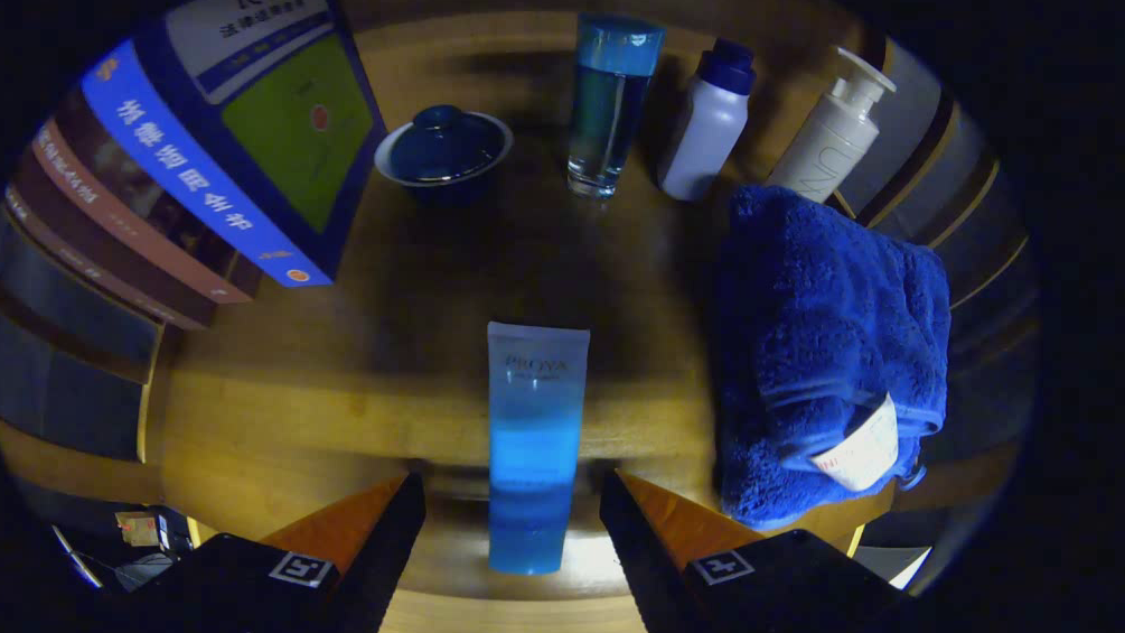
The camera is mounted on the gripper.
Compare the towel at column 825, row 347 with the small bottle at column 708, row 129: which one is closer to the camera? Answer: The towel
Ignore everything else; how wide is the cosmetic tube at column 534, row 443? No need to be exact. Answer: 4 cm
Looking at this photo, what's the depth of the countertop at column 293, row 415? No need to be exact. Answer: 17 cm
What's the z-distance of the lidded bowl at column 443, row 151 from the camera? No need to be exact. Answer: 16 cm
